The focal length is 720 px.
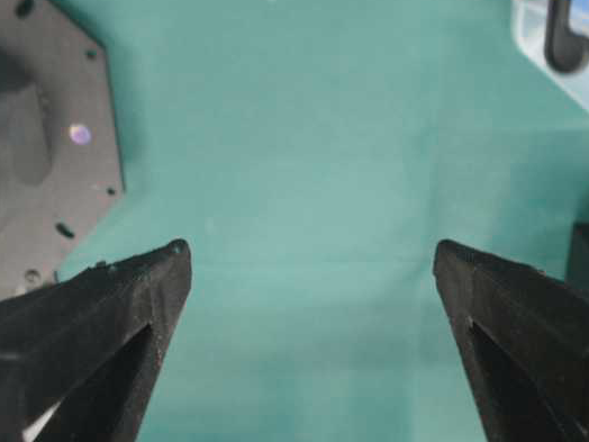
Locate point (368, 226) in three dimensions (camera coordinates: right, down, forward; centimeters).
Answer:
(4.6, 0.4, 44.8)

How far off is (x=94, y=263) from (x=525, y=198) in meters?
0.274

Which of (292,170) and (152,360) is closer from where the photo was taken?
(152,360)

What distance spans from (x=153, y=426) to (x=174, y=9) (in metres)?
0.294

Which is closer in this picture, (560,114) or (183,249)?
(183,249)

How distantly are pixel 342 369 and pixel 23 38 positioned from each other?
29.1 centimetres

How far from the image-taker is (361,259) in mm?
459

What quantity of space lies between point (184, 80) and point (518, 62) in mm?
189

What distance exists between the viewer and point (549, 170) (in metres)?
0.434

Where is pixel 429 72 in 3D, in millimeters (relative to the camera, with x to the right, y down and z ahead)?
(77, -84, 407)

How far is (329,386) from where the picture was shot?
0.503 m

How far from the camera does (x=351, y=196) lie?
439mm

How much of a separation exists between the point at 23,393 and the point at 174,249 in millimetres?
67

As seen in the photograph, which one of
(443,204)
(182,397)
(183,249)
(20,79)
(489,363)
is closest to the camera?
(489,363)

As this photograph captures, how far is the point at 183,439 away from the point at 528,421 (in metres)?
0.431

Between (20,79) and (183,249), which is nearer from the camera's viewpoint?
(183,249)

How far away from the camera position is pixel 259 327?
0.480 m

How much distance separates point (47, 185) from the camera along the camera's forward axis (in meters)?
0.424

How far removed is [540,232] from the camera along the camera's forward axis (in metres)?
0.453

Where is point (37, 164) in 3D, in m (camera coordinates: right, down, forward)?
(-0.149, -0.033, 0.418)

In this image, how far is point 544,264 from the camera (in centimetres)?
46.3

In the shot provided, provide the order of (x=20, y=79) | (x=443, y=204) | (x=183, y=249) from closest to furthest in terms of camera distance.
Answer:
1. (x=183, y=249)
2. (x=20, y=79)
3. (x=443, y=204)

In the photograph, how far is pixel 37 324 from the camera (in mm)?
105
